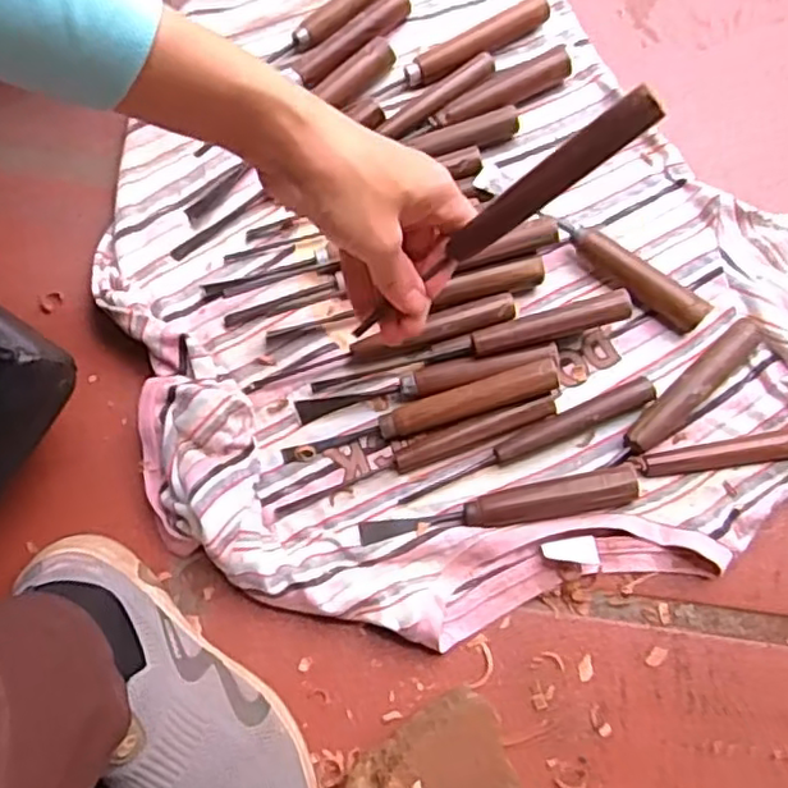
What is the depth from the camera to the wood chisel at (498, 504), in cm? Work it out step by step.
Edge pixels: (359, 537), (639, 483)
Actual span across the line of sight ≈ 17.2 cm
Span in the image = √((639 - 359)² + (537 - 483)²) = 285 px
Focal length ≈ 770 px
Distance from the camera = focal length · actual span / span in the image = 770 · 17.2 / 285 = 46.5 cm
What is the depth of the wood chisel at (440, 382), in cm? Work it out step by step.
Edge pixels: (296, 416), (555, 346)
Actual span across the line of sight ≈ 17.0 cm
Span in the image = √((555 - 296)² + (416 - 346)²) = 268 px
Distance from the camera = focal length · actual span / span in the image = 770 · 17.0 / 268 = 48.8 cm
